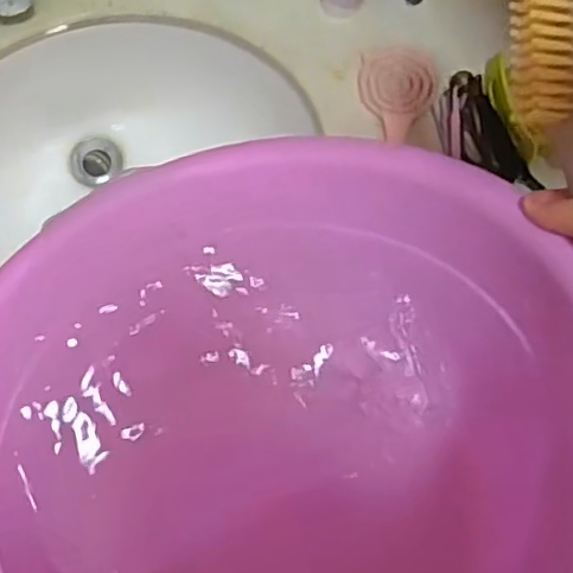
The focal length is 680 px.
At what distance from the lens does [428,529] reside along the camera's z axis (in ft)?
1.60

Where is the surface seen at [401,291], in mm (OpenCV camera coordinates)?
(80, 4, 531)

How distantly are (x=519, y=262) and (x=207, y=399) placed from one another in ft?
0.80

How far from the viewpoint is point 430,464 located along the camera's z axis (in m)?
0.51

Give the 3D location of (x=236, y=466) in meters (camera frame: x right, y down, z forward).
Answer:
(-0.041, 0.139, 0.526)

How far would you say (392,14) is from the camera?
700 millimetres

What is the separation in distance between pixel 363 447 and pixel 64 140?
489 millimetres

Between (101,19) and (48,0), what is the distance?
0.05 m

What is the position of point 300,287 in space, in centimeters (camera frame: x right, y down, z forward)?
(0.7, 0.1, 54.4)

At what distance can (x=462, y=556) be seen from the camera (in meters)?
0.47

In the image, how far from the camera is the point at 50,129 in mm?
744

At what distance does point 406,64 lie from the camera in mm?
672

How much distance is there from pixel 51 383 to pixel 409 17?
49.2cm

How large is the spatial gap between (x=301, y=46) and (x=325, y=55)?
2.4 cm

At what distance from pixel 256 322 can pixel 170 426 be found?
0.350 ft

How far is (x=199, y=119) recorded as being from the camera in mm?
799

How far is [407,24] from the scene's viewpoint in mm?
702

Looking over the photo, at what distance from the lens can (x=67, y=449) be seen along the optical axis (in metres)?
0.48
